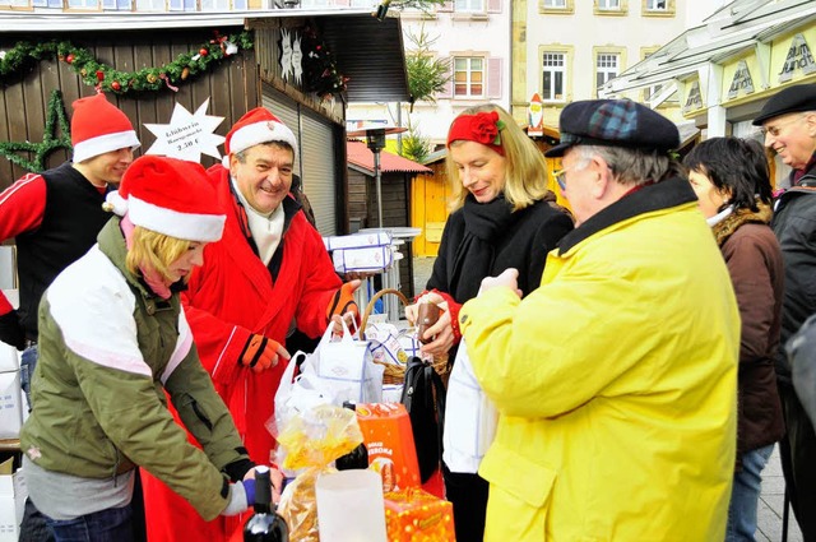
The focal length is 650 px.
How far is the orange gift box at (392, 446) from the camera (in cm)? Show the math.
Endpoints: (380, 403), (397, 490)
Real size ≈ 26.3 cm
Size in pixels = √((397 − 380)² + (490 − 403)²) = 89 px
Distance from the camera = focal length × real size / size in pixels = 650 × 26.3 / 89 = 192.1 cm
